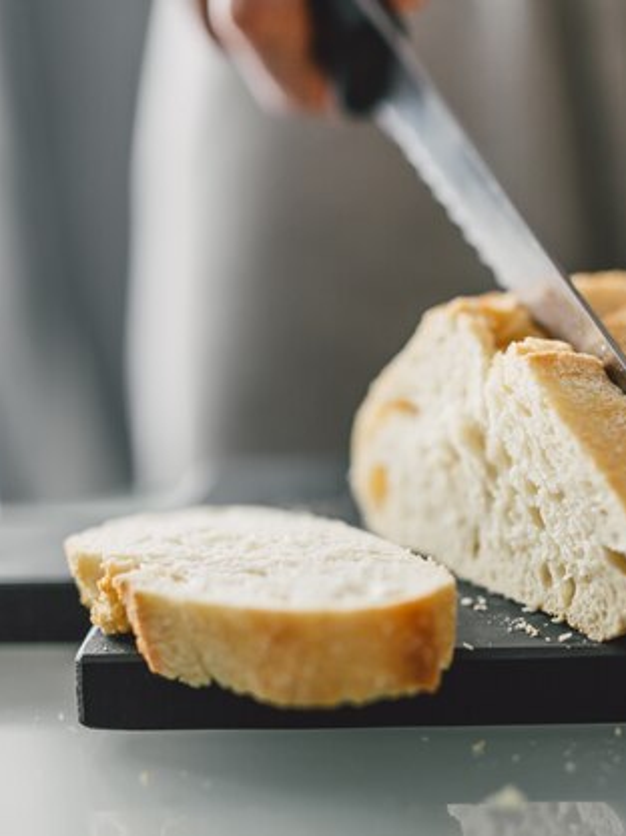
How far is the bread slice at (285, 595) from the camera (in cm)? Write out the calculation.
Opposite edges: (73, 578), (457, 632)
Actual size ≈ 6.4 cm
Apparent size = √((457 - 73)² + (632 - 578)²) = 388 px
Focal length ≈ 2130 px
Depth = focal length · actual size / apparent size = 2130 · 6.4 / 388 = 35.1 cm
